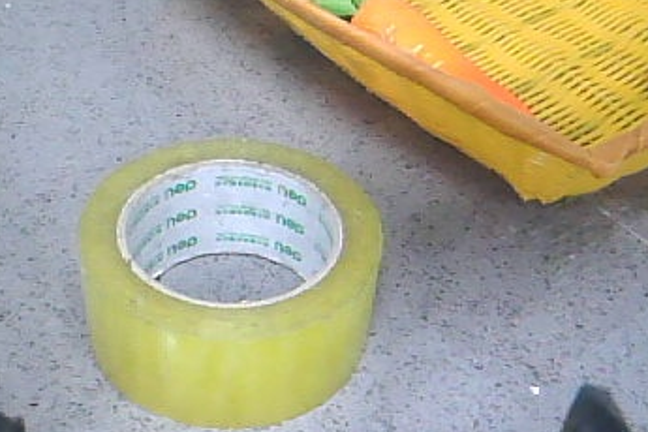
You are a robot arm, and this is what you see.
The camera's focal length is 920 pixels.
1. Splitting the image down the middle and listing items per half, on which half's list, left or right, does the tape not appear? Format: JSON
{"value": "right"}
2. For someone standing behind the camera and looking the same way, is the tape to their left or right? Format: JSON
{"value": "left"}
